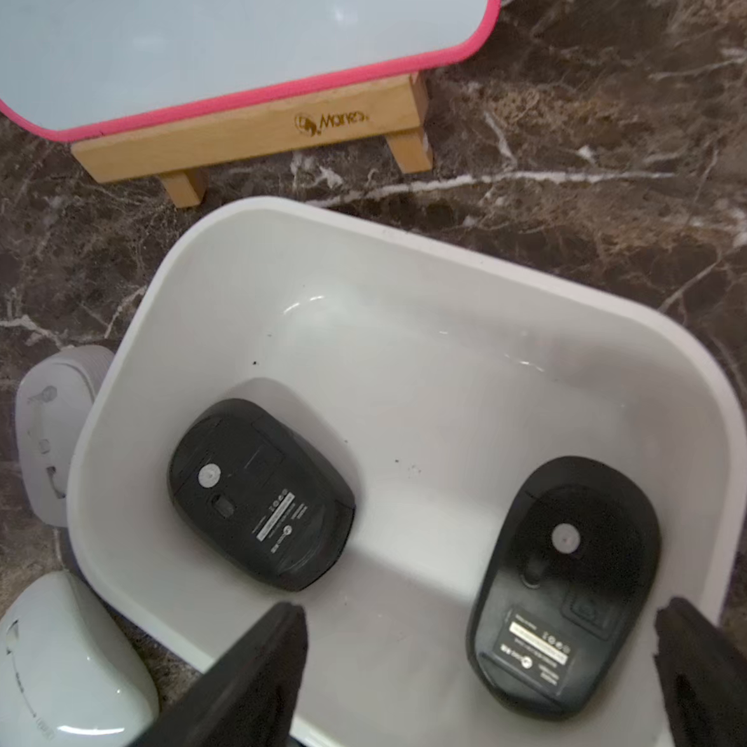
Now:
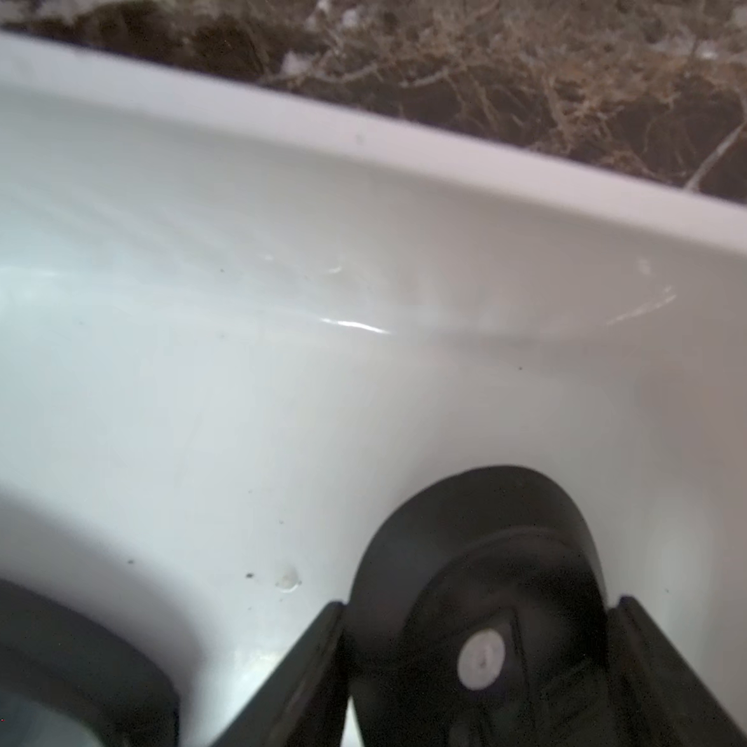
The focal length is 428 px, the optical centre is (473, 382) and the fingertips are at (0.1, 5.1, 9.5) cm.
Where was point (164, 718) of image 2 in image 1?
[350, 511]
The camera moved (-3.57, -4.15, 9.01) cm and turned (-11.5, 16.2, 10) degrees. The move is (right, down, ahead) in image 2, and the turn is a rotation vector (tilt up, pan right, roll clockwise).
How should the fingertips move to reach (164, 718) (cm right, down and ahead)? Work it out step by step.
Match in image 1: (350, 511)
Lens distortion: small
Corrected for the turn = (350, 511) rotated by (11.5, -16.2, -10) degrees = (234, 463)
Disparity in y = 463 - 718 = -255 px
Pixels from centre = 463 - 382 = 81 px
Depth = (focal length * move down - pixels from centre * move ahead) / disparity = (428 * (-4.15) - 81 * 9.01) / (-255) = (-1776.2 - 729.81) / (-255) = -2506.01 / (-255) = 9.8 cm
Right of the camera ≈ -7.1 cm
Down from the camera ≈ 7.2 cm
Offset = (right, down, depth) - fingertips = (-7.1, 7.2, 9.8) - (0.1, 5.1, 9.5) = (-7.2, 2.1, 0.3) cm
If I closed now, would that point be between the fingertips? no
